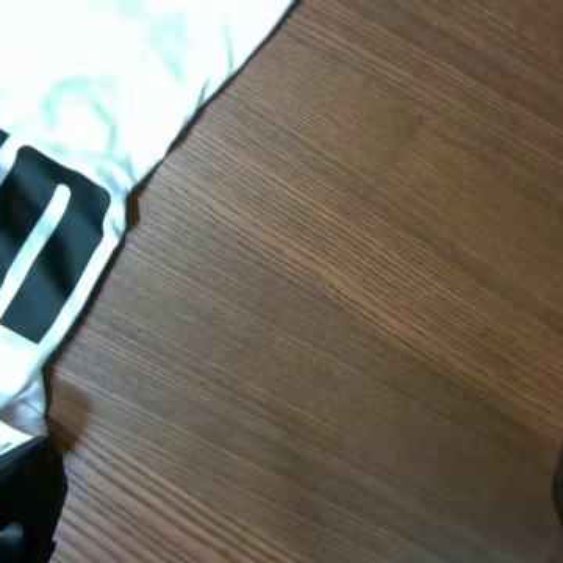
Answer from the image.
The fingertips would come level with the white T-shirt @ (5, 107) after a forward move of 17 centimeters.
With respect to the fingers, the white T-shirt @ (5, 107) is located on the left.
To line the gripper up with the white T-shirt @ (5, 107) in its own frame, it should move 14 centimeters to the left and 4 centimeters up.
